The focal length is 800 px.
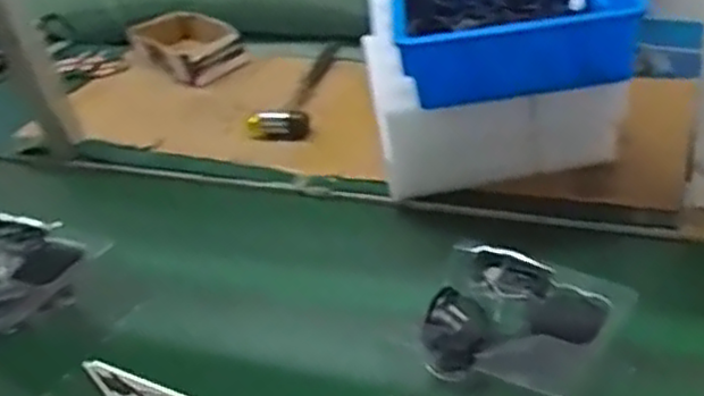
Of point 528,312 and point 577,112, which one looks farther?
point 577,112

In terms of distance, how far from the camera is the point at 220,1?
2.30 metres

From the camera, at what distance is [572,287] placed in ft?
2.31

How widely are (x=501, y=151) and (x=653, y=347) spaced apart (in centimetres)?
30.1

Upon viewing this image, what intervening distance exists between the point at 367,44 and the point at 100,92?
0.47 meters

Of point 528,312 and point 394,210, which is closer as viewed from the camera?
point 528,312

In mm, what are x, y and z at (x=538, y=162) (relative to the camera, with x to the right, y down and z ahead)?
(226, -43, 937)

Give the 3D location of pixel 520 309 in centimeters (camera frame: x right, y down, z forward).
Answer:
(15.8, 10.3, 72.2)

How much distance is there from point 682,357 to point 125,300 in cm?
59.8

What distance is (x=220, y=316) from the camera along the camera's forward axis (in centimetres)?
93.5

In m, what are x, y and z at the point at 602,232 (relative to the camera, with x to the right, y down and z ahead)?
(0.290, 0.039, 0.885)

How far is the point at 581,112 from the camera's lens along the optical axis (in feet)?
2.99

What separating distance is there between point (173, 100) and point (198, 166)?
0.874 feet

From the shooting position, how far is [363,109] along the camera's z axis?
4.368 feet

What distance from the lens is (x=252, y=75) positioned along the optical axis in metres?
1.36

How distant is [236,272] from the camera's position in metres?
0.96

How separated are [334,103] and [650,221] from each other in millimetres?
595

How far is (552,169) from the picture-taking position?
94.0cm

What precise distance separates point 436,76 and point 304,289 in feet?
0.99

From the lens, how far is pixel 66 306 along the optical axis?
890 mm
